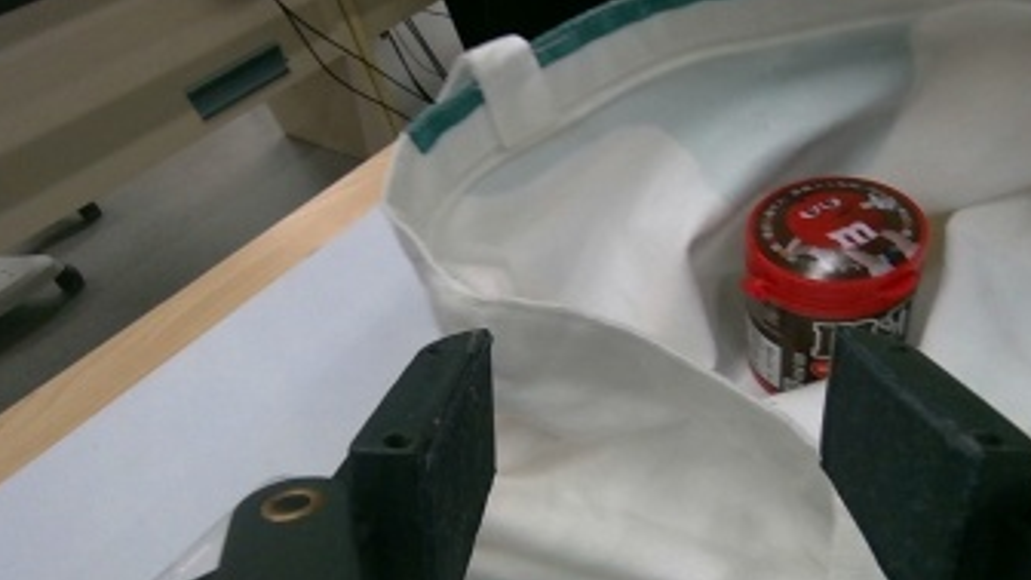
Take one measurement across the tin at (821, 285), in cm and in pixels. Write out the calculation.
True size ≈ 5.8 cm
Opposite edges: (744, 285), (915, 285)
Size in pixels = 915 − 744 = 171 px
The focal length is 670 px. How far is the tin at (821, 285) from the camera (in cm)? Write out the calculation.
Depth = focal length × true size ÷ size in pixels = 670 × 5.8 ÷ 171 = 22.7 cm
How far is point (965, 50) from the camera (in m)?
0.262
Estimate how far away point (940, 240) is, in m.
0.281
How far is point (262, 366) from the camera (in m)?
0.360
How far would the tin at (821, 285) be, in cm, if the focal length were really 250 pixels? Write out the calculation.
Depth = focal length × true size ÷ size in pixels = 250 × 5.8 ÷ 171 = 8.5 cm
